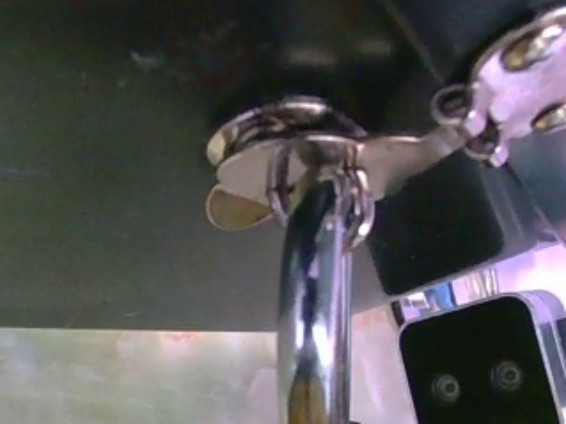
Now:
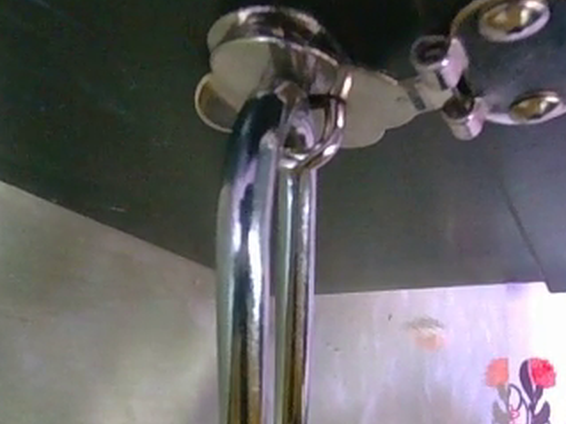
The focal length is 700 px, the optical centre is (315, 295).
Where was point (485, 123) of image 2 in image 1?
moved
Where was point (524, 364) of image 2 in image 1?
out of view
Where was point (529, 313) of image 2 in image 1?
hidden
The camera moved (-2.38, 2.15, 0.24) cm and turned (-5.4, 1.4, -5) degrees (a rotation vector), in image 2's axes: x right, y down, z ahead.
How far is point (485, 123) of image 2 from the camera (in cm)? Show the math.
Same point in image 1: it moved, so can't triangulate
Estimated depth ≈ 8.4 cm
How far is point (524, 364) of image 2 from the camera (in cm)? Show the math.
Same point in image 1: out of view, so can't triangulate
Estimated depth ≈ 67.1 cm
